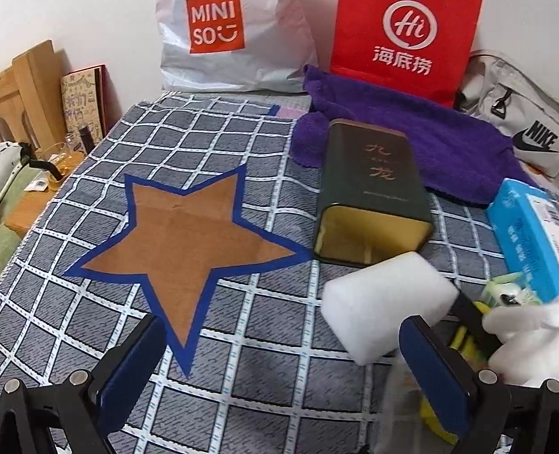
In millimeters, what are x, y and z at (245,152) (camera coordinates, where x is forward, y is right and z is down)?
(298, -38, -82)

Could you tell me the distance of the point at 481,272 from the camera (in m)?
0.212

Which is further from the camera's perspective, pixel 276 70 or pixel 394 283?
pixel 276 70

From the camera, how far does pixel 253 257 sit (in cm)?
21.0

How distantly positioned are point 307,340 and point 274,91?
38.1 cm

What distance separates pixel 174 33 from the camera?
1.070ft

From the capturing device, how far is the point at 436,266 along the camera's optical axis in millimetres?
214

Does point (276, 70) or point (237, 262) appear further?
point (276, 70)

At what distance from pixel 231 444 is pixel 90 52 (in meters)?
0.836

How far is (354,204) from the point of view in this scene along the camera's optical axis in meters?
0.169

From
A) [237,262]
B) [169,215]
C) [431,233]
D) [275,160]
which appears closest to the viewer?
[431,233]

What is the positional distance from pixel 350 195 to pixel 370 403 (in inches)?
5.27

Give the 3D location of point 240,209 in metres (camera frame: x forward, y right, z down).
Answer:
(0.241, -0.034, -0.016)

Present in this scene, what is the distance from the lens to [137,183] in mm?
252

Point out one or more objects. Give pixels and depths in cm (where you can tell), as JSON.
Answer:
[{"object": "Miniso bag", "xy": [225, 14], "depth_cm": 28.2}, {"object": "purple towel", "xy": [447, 146], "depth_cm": 34.5}, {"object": "Nike bag", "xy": [524, 127]}, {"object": "dark green tin", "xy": [370, 191], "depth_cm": 17.7}, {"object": "checked tablecloth", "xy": [243, 377], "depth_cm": 15.1}, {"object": "white foam sponge", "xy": [388, 304], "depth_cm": 14.5}]

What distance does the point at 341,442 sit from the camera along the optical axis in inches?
4.95

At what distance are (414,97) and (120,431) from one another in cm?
54.1

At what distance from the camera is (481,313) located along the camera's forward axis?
0.157 meters
